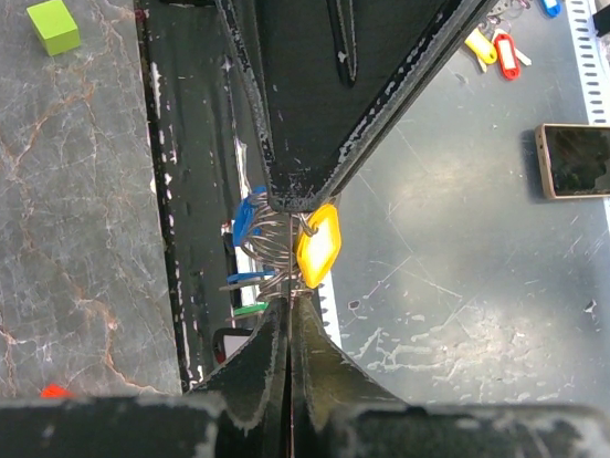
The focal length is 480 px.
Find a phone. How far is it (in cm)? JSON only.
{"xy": [596, 158], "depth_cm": 50.6}
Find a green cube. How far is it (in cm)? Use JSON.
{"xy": [52, 20], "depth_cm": 33.3}
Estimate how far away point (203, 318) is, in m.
0.368
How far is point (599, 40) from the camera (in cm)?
54.9
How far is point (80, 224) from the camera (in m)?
0.347
